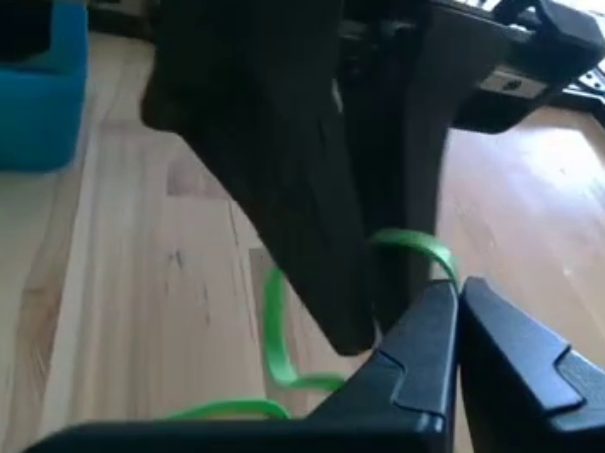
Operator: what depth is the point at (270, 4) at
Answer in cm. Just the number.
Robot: 11.0
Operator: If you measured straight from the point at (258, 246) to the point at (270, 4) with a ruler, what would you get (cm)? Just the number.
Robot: 22.7
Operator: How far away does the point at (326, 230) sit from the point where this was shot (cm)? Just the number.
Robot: 11.4
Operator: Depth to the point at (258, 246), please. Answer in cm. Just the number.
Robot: 33.0
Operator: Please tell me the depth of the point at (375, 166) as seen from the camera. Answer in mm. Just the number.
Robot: 135
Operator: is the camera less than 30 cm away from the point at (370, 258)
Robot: yes
